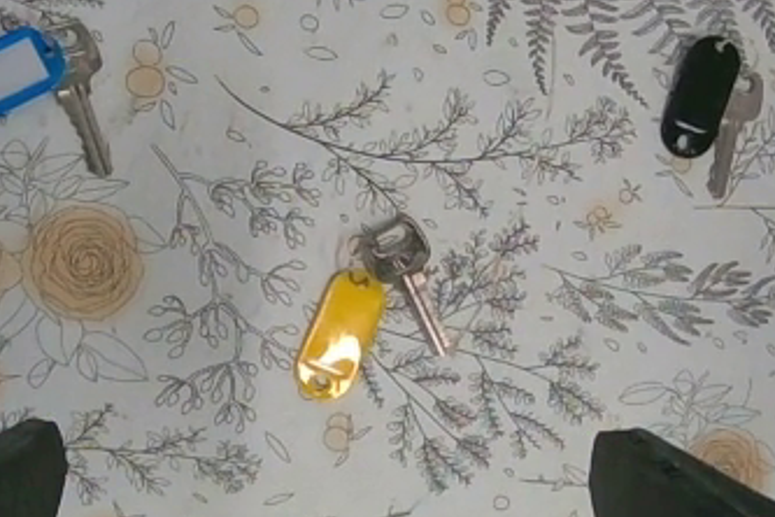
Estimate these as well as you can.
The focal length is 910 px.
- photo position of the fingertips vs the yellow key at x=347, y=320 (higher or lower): lower
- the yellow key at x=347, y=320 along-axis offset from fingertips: 0.13 m
